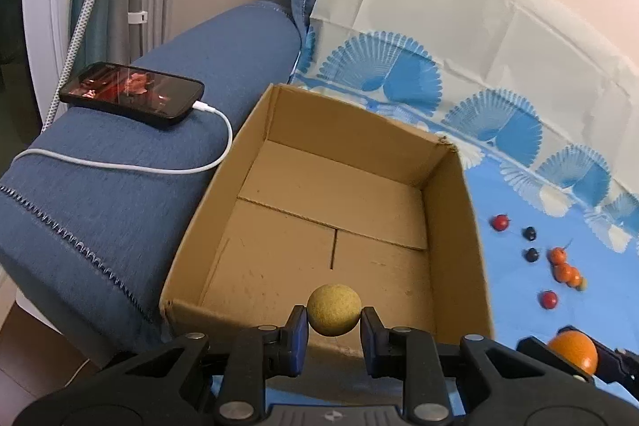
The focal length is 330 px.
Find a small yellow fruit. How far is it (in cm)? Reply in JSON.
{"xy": [333, 308], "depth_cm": 13.3}
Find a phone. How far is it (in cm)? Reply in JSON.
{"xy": [132, 92], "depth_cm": 26.0}
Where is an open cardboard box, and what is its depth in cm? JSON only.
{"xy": [460, 221], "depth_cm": 38.5}
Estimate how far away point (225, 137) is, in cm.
30.9
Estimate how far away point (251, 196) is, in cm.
41.0
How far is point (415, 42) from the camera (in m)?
0.589
